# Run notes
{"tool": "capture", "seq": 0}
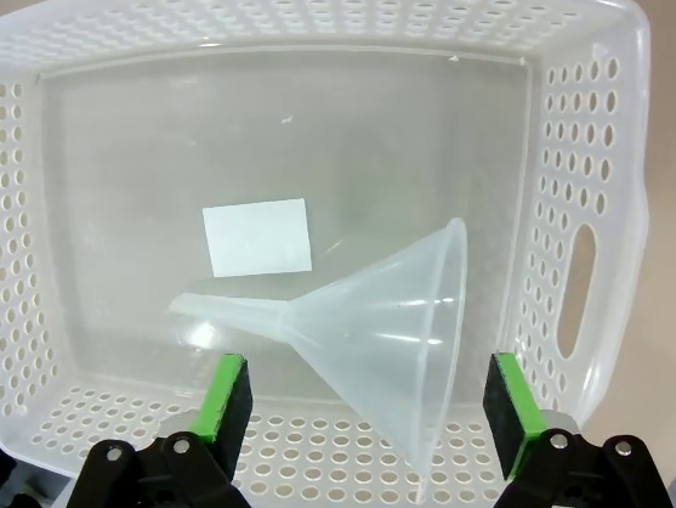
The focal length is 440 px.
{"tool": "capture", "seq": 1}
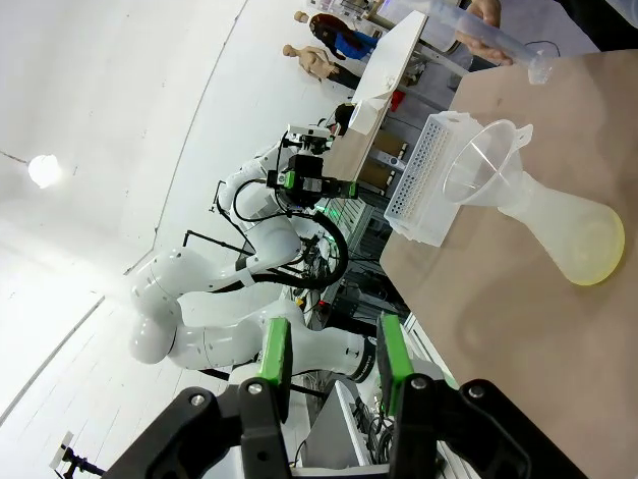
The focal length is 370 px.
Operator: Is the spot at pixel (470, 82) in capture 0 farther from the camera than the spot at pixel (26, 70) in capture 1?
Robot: Nope
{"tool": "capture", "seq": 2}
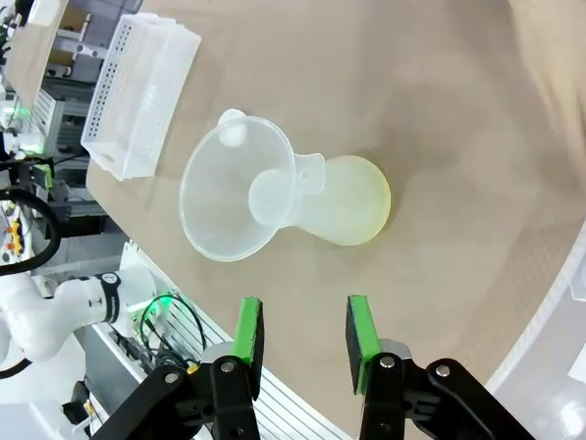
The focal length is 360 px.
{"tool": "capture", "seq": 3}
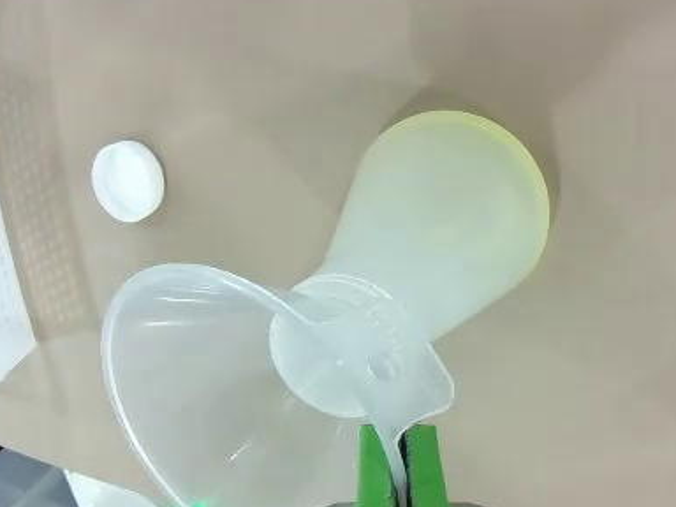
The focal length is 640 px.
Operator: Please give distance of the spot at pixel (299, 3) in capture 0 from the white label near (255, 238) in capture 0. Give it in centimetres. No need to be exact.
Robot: About 11 cm
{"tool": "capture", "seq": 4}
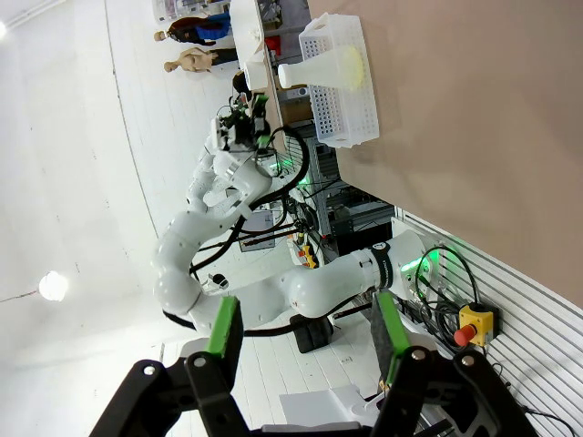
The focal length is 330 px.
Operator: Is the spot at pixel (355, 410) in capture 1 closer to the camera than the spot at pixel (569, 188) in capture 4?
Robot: Nope
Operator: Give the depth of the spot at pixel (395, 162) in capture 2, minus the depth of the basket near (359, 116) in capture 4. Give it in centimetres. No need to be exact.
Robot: -25 cm
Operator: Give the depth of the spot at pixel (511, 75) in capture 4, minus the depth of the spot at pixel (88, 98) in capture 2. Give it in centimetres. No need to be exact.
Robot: -141 cm
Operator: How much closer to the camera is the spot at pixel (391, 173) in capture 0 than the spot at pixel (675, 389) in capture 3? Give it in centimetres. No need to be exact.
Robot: 12 cm
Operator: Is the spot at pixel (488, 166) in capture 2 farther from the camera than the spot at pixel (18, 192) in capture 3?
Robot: Nope
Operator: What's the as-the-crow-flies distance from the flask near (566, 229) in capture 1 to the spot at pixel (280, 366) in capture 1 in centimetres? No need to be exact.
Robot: About 34 cm
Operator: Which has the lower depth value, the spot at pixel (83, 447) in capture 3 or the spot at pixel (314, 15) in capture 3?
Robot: The spot at pixel (314, 15) in capture 3
